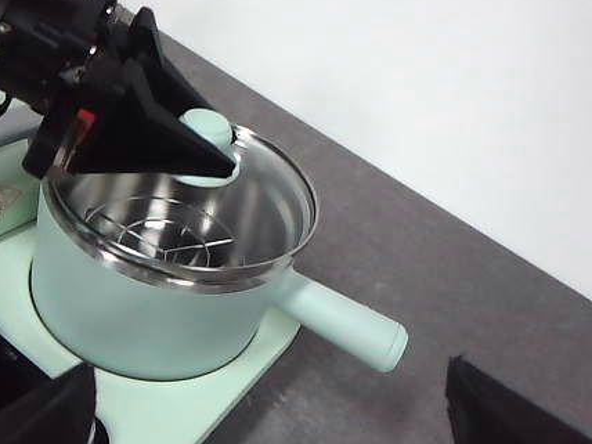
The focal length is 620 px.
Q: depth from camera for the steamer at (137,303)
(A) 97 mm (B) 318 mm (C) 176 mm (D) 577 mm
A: B
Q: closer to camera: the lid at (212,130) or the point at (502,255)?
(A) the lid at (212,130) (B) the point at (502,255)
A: A
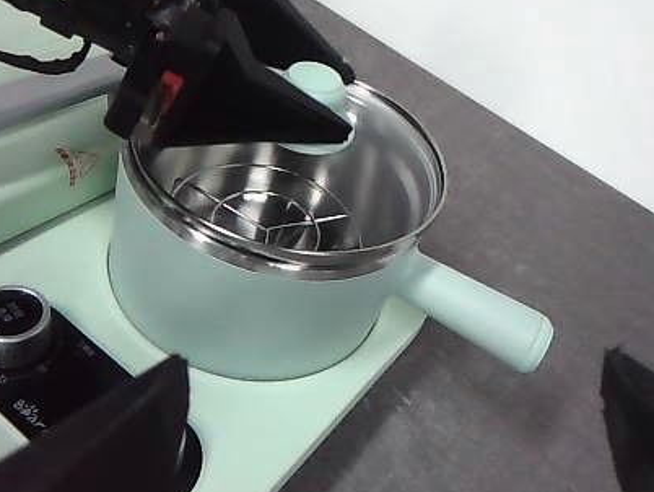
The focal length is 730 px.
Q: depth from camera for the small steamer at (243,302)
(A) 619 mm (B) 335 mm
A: B
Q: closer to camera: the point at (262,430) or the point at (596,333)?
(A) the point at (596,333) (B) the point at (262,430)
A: B
